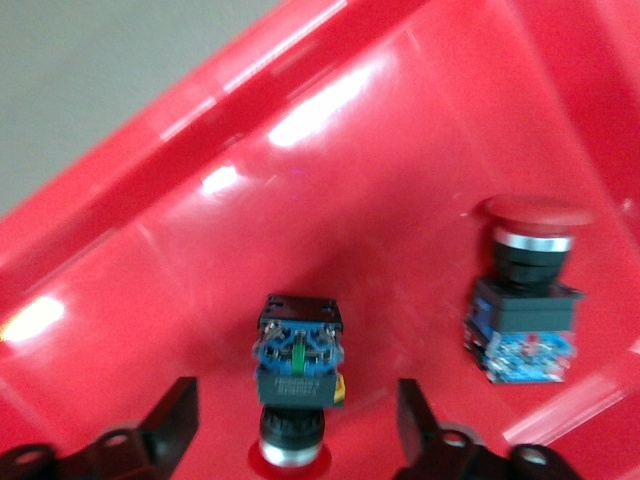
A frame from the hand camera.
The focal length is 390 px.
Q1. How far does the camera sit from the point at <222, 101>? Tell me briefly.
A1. 139 mm or so.

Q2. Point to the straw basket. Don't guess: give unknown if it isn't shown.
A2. unknown

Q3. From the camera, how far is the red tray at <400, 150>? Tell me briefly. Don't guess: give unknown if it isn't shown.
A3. Roughly 170 mm.

